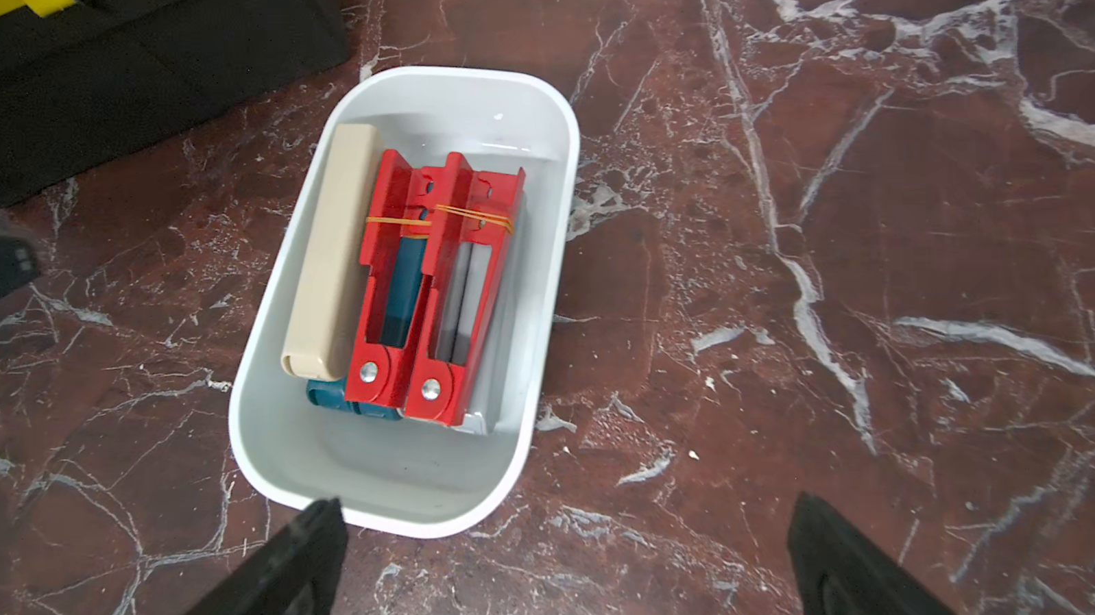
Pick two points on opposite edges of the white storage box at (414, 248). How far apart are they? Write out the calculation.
Real span ≈ 24.7 cm
Endpoints: (358, 525), (452, 69)
Span in pixels = √((452 - 358)² + (525 - 69)²) = 466 px
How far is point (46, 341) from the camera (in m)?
0.35
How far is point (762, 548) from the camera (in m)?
0.25
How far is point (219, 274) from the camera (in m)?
0.35
